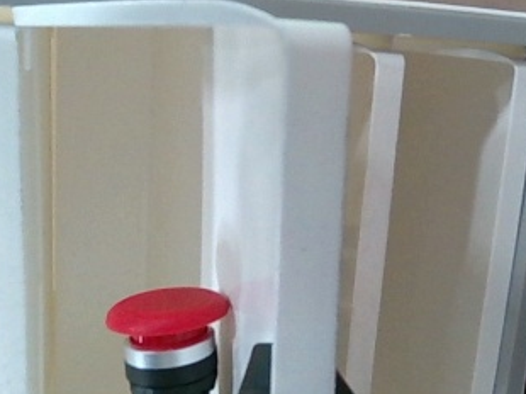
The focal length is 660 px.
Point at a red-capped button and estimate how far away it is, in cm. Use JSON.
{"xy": [158, 318], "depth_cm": 20.7}
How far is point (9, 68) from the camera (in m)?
0.199
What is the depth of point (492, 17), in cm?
25.6
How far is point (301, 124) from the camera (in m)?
0.117
